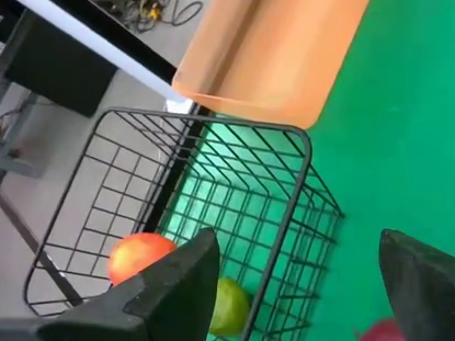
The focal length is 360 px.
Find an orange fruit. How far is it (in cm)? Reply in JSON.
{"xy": [141, 248], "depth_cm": 37.3}
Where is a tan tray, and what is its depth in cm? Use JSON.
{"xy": [261, 63], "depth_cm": 45.8}
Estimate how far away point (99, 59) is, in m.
2.460
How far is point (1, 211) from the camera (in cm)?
290.4
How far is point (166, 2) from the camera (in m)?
2.471
